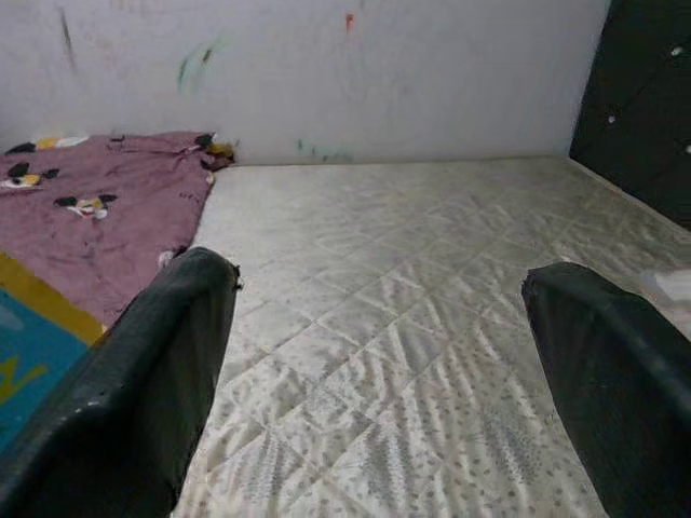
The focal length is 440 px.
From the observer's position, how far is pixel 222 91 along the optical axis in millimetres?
1239

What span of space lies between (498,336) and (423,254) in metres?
0.257

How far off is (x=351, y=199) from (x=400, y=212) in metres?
0.136

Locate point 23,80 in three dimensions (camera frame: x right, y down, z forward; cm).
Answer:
(-85.4, -47.0, 117.9)

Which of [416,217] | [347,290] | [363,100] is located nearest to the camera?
[347,290]

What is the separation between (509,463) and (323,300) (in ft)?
1.260

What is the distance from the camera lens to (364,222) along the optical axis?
1022mm

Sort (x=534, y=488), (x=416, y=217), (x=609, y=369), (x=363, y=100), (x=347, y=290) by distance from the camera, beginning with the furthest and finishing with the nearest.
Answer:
(x=363, y=100), (x=416, y=217), (x=347, y=290), (x=534, y=488), (x=609, y=369)

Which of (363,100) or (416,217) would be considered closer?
(416,217)

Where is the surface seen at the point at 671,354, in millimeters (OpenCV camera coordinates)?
(47, 14, 64)

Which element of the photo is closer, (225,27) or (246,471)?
(246,471)

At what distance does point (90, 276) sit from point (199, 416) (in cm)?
83.8

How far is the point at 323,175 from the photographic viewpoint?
4.169 feet

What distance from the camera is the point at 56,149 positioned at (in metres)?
1.205

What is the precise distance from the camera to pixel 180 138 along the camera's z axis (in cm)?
126.0

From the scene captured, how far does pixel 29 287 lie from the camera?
0.821ft

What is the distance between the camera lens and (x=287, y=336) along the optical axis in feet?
2.300

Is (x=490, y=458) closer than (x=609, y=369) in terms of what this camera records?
No

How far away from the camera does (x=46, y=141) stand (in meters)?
1.235

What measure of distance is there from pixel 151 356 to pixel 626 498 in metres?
0.076

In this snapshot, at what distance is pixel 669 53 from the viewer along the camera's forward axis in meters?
1.014

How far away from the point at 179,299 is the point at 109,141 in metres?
1.368

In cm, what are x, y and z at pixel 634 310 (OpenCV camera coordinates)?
(4.8, 0.9, 7.3)
